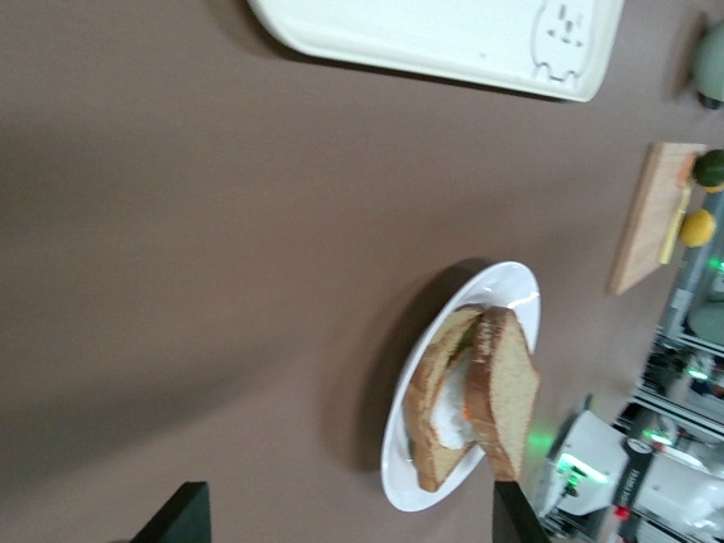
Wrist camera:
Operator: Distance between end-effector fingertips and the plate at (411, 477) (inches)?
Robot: 10.0
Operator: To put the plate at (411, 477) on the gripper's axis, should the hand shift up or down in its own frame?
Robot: down
